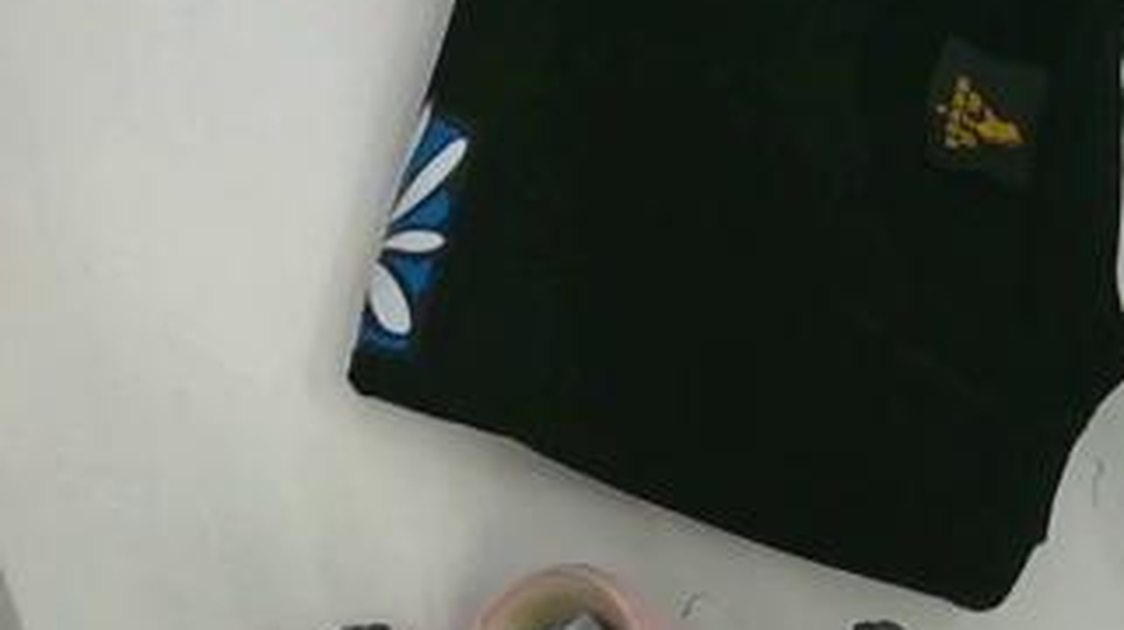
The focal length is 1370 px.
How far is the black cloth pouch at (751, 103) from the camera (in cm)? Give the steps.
Physical span ~ 21.8 cm
Opposite edges: (452, 8), (1119, 220)
Span in pixels = sqrt((1119 - 452)**2 + (220 - 8)**2) = 700 px
Distance from the camera = focal length * physical span / span in pixels = 1370 * 21.8 / 700 = 42.7 cm
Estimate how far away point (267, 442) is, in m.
0.387
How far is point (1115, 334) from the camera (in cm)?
42.1
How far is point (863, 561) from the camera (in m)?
0.394
